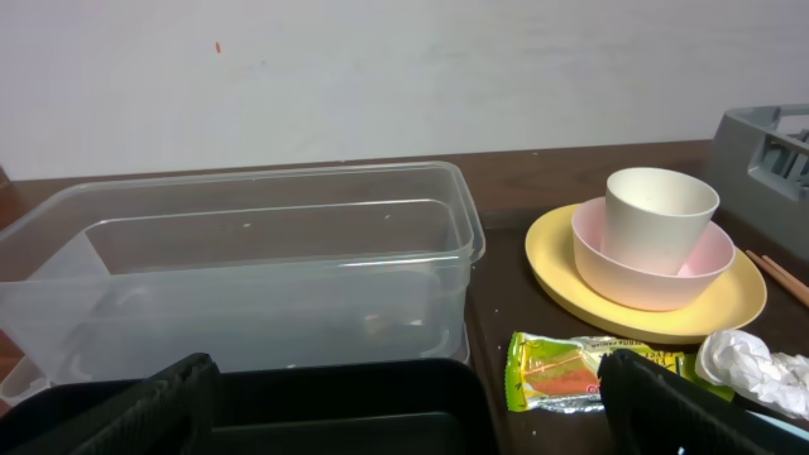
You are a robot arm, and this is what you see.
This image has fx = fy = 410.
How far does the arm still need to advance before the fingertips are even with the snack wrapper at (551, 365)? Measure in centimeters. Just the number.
13.4
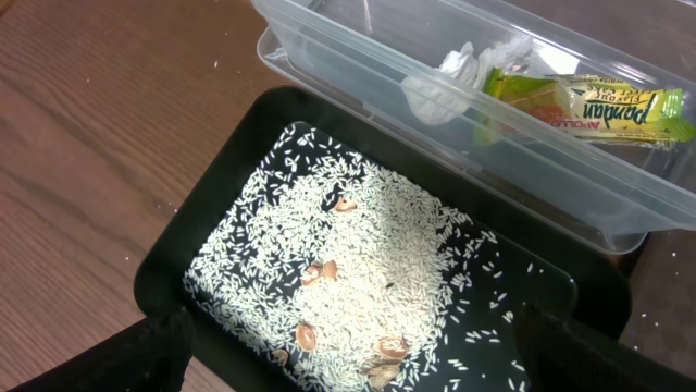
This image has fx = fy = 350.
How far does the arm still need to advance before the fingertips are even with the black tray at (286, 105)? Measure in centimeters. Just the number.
20.5
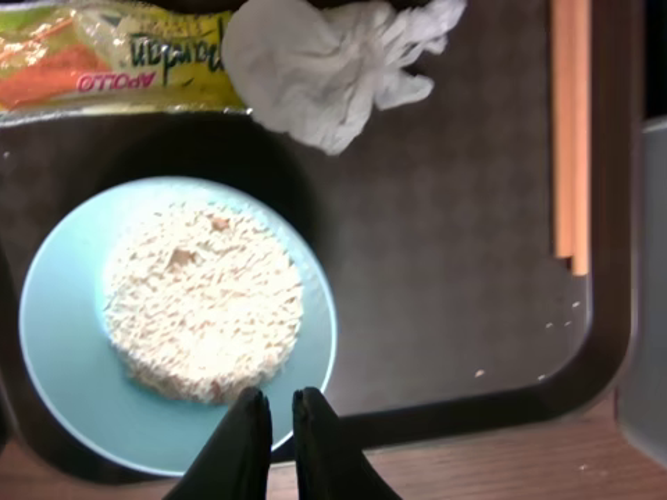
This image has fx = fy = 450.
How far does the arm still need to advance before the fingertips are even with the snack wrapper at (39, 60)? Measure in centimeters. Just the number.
13.0
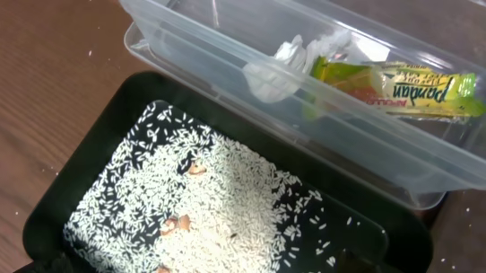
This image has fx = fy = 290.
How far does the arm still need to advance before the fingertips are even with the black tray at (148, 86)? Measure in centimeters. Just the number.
20.5
